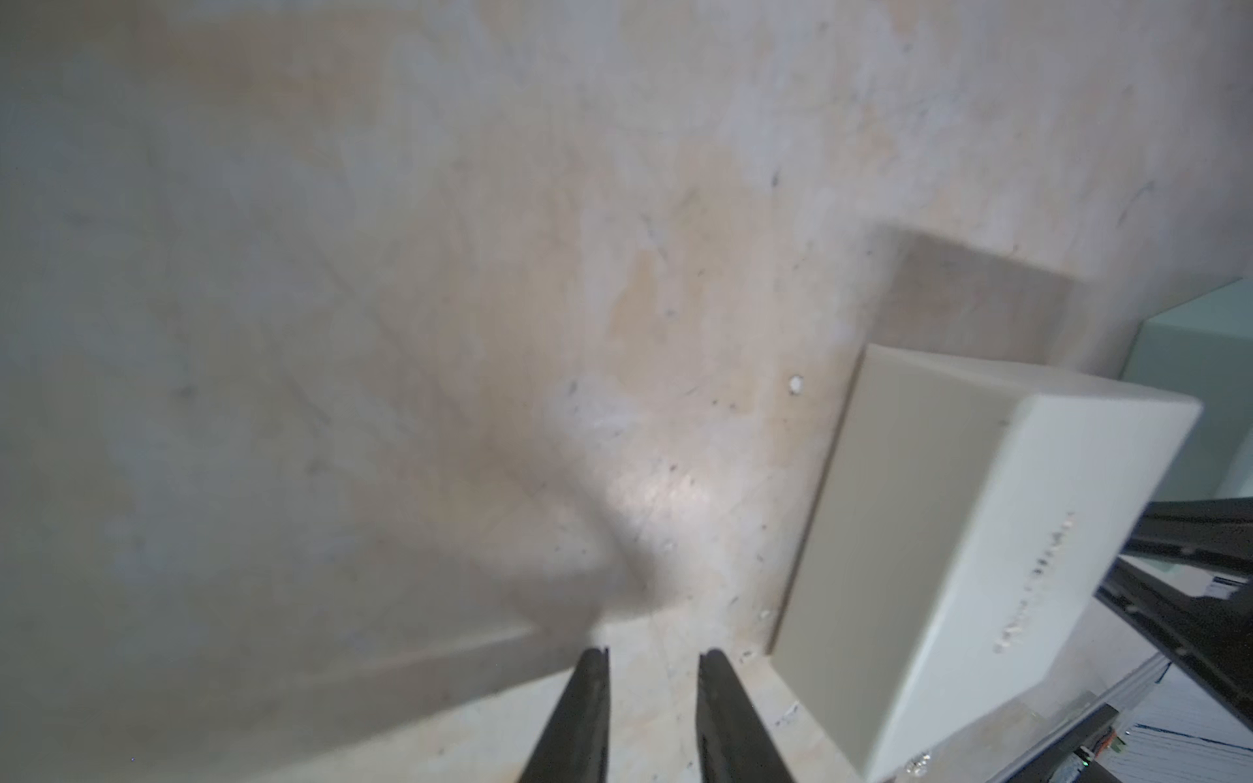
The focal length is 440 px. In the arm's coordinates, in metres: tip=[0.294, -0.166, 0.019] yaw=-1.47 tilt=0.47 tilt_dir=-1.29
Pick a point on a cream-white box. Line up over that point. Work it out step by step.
Cream-white box: pixel (998, 466)
Going straight down, the gripper lands at: (627, 636)
Gap right in the picture ≈ 0.055 m
Gap up in the picture ≈ 0.046 m
Picture right, in the arm's axes = (cos(yaw), sin(yaw)) = (cos(-1.47), sin(-1.47)) = (0.101, -0.995)
Picture up, in the arm's axes = (-sin(yaw), cos(yaw)) = (0.995, 0.101)
Move = gap right × picture right + gap up × picture up = 0.055 × (0.101, -0.995) + 0.046 × (0.995, 0.101) = (0.051, -0.050) m
New position = tip + move = (0.294, -0.166) + (0.051, -0.050) = (0.345, -0.216) m
Distance to move = √(0.051² + (-0.050)²) = 0.071 m
Already lined up (within 0.02 m)? 0.071 ≥ 0.02, so no
